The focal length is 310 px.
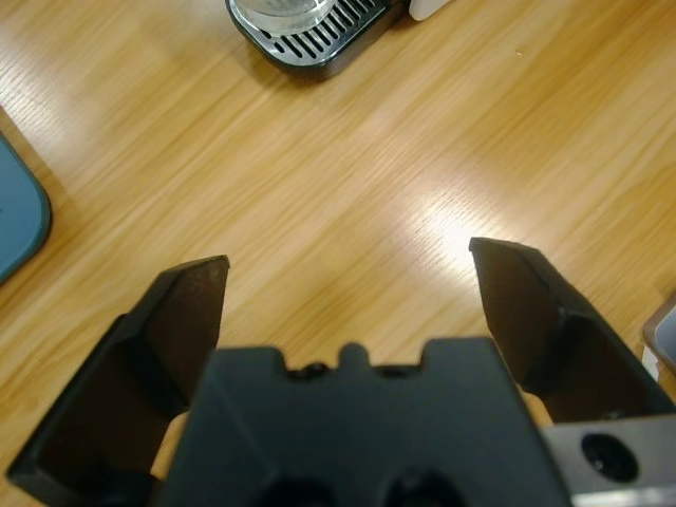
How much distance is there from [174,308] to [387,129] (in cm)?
18.9

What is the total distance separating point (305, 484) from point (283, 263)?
7.23 inches

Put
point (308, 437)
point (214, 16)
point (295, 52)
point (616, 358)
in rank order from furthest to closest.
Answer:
point (214, 16)
point (295, 52)
point (616, 358)
point (308, 437)

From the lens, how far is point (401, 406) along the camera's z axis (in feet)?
0.154

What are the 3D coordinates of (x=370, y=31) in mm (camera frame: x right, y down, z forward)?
(16, -151, 194)

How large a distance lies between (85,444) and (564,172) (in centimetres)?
28.8

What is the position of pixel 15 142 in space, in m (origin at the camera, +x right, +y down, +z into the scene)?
(-0.224, -0.089, 0.204)

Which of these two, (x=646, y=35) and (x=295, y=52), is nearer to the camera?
(x=295, y=52)

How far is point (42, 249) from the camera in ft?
0.676

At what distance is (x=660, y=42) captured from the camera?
22.9cm

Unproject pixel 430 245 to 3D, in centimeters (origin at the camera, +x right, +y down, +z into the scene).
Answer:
(6.0, -2.0, 22.2)

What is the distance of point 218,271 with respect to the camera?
111 millimetres

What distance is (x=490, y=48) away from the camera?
0.221 metres

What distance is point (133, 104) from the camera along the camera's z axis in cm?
20.8

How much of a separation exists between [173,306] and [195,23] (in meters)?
0.224

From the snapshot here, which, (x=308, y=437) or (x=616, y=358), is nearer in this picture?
(x=308, y=437)

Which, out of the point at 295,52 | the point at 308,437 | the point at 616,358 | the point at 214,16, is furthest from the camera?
the point at 214,16

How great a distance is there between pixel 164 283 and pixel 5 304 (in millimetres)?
216

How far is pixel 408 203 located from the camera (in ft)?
0.724

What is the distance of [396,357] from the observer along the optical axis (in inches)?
8.74

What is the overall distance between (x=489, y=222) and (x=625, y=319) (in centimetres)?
12.7

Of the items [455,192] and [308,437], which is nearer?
[308,437]

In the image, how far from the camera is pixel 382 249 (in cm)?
22.0
